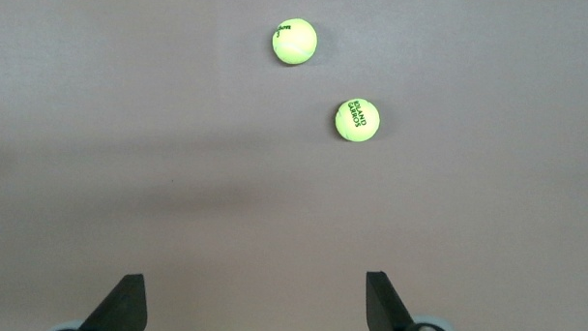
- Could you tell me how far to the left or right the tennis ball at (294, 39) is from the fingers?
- For the tennis ball at (294, 39): 3.5 cm right.
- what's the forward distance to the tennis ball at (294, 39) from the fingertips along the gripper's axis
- 40.6 cm along the approach axis.
